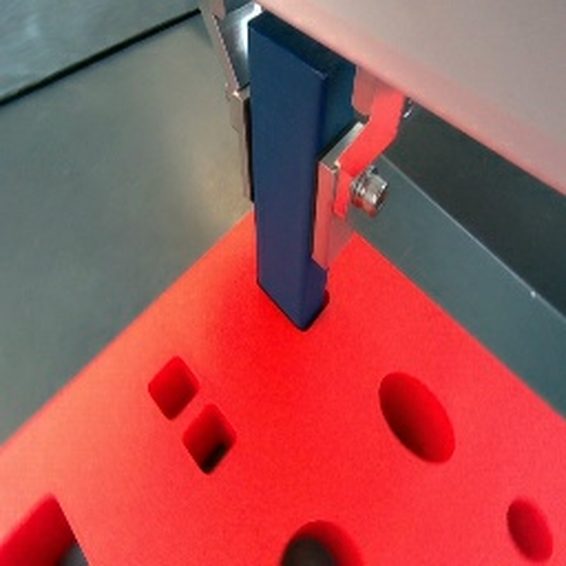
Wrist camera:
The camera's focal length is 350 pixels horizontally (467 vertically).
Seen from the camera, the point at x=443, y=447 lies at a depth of 16.0 centimetres.
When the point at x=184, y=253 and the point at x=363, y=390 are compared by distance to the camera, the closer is the point at x=363, y=390.
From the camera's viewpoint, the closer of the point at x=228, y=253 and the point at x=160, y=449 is the point at x=160, y=449.
